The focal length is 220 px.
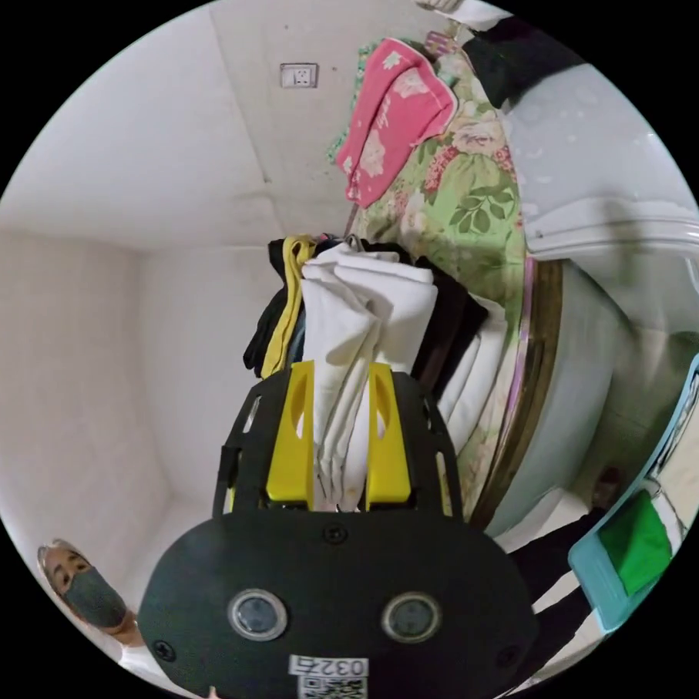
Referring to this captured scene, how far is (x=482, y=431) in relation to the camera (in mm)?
214

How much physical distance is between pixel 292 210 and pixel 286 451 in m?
1.398

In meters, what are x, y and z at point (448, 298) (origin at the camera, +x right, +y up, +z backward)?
(0.082, 0.043, -0.169)

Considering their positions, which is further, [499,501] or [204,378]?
[204,378]

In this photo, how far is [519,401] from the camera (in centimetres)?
18.4

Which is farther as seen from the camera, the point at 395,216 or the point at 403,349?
the point at 395,216

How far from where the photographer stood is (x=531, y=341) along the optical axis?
17.4cm

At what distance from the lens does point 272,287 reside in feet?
5.872

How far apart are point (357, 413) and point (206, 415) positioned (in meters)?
2.198

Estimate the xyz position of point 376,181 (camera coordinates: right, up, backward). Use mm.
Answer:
(78, 474, -507)

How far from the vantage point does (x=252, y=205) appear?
1.033 meters

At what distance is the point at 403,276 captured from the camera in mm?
160

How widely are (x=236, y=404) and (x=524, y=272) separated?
7.059 ft

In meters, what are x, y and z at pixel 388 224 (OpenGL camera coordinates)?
(0.095, 0.307, -0.481)

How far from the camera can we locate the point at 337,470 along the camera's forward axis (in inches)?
8.99

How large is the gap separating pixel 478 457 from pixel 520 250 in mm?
234

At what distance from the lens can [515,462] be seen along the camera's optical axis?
0.661 feet

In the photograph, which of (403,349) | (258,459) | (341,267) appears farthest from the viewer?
(341,267)

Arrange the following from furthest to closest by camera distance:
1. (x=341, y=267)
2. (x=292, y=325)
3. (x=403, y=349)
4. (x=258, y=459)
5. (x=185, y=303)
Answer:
1. (x=185, y=303)
2. (x=292, y=325)
3. (x=341, y=267)
4. (x=403, y=349)
5. (x=258, y=459)

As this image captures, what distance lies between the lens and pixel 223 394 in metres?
1.796

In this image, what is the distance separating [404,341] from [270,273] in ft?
6.210

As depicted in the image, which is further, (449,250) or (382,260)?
(449,250)

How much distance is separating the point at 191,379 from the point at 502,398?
2260 mm
